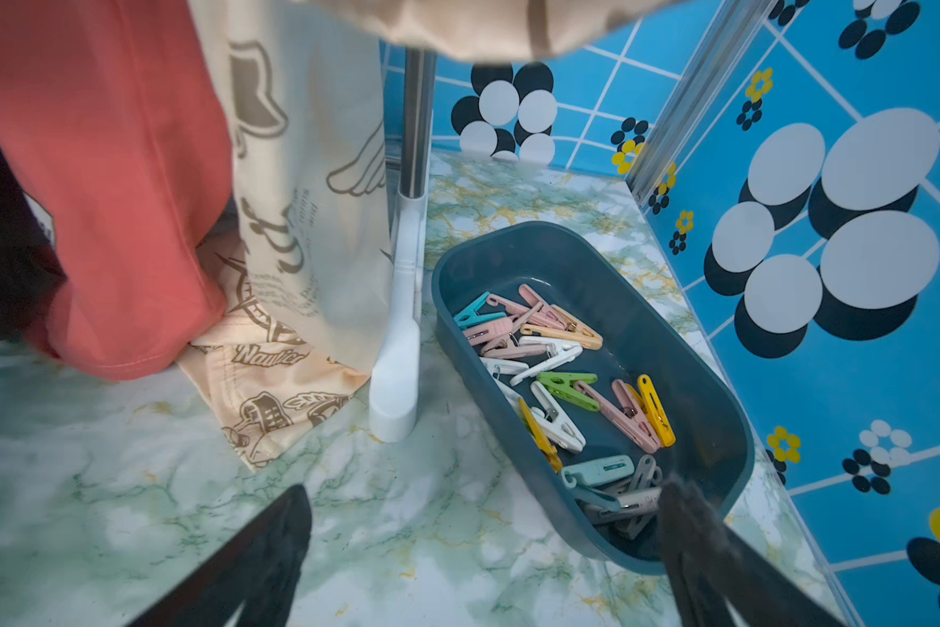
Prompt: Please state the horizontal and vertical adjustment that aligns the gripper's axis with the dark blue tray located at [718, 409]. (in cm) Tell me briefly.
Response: It's 18.3 centimetres right and 10.4 centimetres down.

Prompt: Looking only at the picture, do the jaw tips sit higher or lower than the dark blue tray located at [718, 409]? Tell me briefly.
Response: The jaw tips are lower in the picture.

